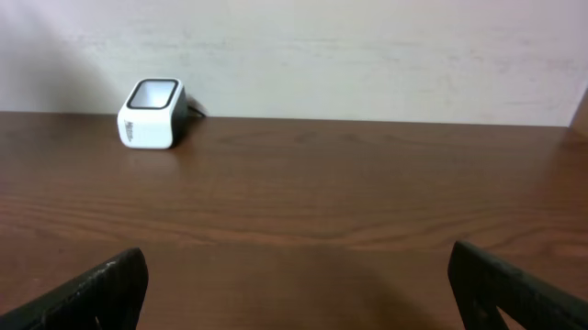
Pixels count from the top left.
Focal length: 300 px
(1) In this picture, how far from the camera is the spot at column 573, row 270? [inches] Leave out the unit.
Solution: 11.7
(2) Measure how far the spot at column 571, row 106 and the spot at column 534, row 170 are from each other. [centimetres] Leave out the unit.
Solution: 23.7
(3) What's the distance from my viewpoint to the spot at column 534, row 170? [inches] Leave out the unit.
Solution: 18.1
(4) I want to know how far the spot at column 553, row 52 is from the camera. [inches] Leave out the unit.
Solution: 20.8
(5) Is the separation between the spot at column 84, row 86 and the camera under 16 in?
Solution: Nope.
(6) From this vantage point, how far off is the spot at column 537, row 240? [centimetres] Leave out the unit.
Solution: 33.1
